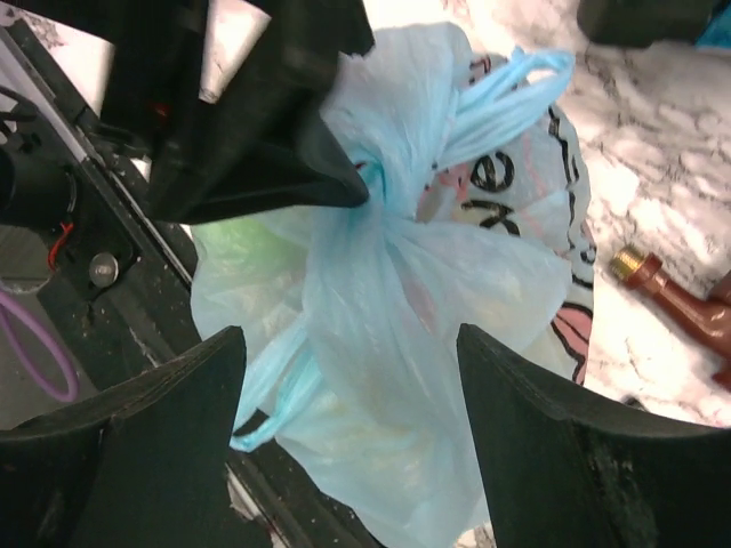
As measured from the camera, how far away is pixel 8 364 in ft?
1.36

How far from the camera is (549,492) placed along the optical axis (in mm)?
76

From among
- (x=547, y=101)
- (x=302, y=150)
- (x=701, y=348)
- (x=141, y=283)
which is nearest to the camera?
(x=302, y=150)

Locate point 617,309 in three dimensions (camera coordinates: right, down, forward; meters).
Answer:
(0.163, 0.022, 0.292)

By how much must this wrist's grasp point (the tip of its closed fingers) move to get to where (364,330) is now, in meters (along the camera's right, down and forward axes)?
(0.005, 0.001, 0.021)

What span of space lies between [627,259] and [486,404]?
0.670ft

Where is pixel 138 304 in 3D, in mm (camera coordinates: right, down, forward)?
(-198, 24, 385)

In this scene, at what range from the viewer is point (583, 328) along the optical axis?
0.25 meters

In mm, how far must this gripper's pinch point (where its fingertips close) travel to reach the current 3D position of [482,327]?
53

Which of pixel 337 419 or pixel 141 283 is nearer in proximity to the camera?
pixel 337 419

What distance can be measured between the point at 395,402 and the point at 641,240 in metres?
0.21

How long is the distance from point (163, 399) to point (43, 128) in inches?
17.48

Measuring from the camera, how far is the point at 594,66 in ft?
0.98

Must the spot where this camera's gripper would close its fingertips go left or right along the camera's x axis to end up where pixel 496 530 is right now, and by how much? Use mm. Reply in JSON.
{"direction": "right", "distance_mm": 38}

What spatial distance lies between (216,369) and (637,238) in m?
0.28

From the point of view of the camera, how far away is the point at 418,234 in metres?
0.18

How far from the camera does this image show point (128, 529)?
3.11 inches

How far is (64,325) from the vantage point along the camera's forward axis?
1.320ft

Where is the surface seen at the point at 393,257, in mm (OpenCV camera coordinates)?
(10, -7, 175)

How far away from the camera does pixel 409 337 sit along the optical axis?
0.17 metres

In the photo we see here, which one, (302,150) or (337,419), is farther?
(337,419)

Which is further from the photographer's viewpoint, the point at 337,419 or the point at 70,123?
the point at 70,123

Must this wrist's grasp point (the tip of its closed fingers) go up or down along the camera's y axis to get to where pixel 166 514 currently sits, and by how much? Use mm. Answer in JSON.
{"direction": "down", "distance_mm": 30}

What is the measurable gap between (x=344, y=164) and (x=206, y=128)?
5.1 centimetres

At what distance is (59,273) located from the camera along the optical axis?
1.330 feet

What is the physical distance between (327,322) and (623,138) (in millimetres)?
245

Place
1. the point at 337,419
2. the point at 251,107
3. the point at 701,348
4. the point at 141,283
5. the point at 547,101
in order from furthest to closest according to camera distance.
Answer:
the point at 141,283
the point at 701,348
the point at 547,101
the point at 337,419
the point at 251,107
